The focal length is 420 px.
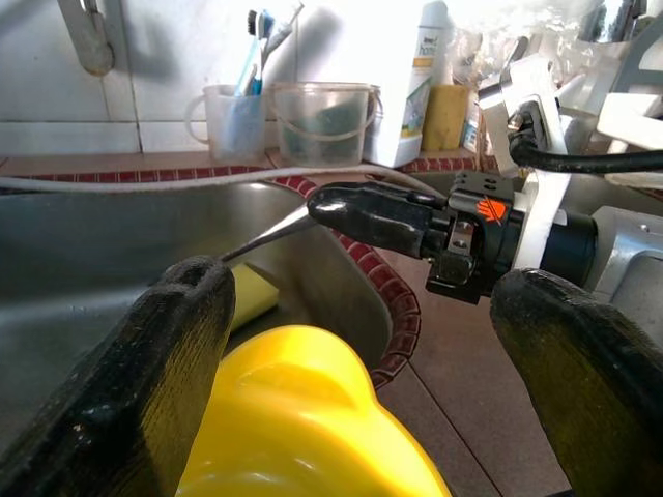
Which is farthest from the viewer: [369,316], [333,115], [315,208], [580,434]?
[333,115]

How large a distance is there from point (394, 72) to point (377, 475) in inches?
17.54

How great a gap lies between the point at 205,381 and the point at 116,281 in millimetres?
450

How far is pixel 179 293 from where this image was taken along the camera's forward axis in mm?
78

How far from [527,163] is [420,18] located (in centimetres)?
36.8

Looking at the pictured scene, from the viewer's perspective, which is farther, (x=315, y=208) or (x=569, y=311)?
(x=315, y=208)

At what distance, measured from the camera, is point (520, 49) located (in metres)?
0.520

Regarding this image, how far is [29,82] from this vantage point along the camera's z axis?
0.431m

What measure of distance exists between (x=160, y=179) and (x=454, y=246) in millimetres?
362

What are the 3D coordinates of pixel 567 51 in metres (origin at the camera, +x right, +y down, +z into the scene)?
(0.273, -0.228, 0.487)

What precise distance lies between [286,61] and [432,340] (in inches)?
15.89

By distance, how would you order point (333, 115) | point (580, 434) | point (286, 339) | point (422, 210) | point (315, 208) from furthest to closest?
point (333, 115) → point (315, 208) → point (422, 210) → point (286, 339) → point (580, 434)

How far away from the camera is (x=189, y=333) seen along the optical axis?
0.073 m

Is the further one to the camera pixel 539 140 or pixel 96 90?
pixel 96 90

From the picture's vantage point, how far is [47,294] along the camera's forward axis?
1.473 ft

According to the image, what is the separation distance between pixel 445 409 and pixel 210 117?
15.44 inches

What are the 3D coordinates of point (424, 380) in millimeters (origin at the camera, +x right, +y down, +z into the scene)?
(50, 74, 230)

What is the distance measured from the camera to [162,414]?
6.4 centimetres

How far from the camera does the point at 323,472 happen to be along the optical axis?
14.4 cm

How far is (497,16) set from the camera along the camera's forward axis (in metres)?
0.514

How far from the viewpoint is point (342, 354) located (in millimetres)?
160

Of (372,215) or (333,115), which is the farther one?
(333,115)

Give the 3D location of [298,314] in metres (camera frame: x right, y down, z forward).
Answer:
(-0.041, 0.078, 0.481)
